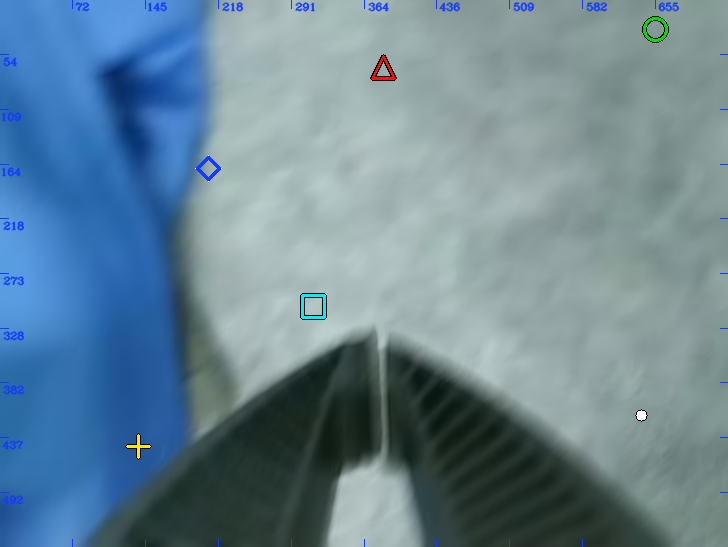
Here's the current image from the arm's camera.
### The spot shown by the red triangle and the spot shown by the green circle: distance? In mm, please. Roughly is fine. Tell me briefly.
82 mm

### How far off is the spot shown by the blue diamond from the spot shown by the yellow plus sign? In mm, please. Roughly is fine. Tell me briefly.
It comes to 86 mm.

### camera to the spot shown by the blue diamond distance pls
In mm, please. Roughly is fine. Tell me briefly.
Looks like 259 mm.

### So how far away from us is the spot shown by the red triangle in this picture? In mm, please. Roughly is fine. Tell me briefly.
Around 245 mm.

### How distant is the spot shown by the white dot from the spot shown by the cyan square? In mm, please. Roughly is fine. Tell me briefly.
Close to 110 mm.

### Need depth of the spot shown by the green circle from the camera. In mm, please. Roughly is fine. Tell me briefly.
Roughly 232 mm.

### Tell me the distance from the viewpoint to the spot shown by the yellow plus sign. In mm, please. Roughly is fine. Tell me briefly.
245 mm.

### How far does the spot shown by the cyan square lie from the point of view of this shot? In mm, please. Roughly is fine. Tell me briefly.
Somewhere near 263 mm.

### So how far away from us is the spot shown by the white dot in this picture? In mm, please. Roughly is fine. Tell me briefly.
Maybe 254 mm.

